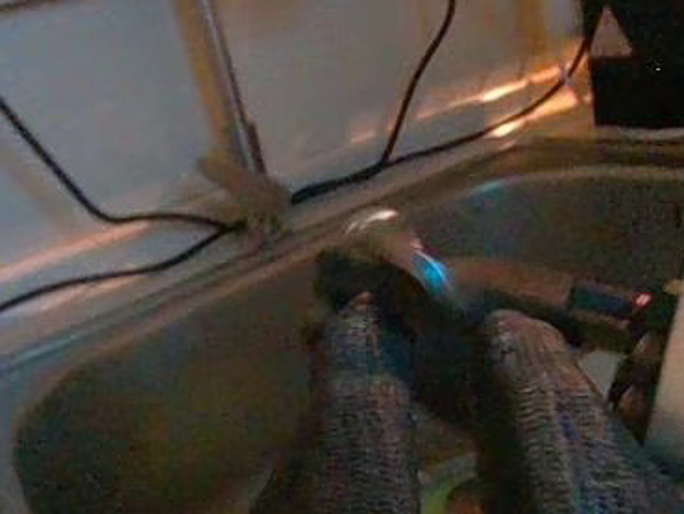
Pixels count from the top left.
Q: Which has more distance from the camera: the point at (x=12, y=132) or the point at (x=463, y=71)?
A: The point at (x=463, y=71)
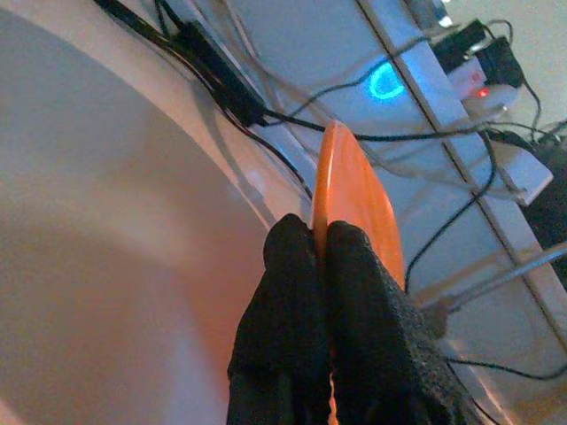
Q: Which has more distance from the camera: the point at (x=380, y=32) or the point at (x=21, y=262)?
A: The point at (x=380, y=32)
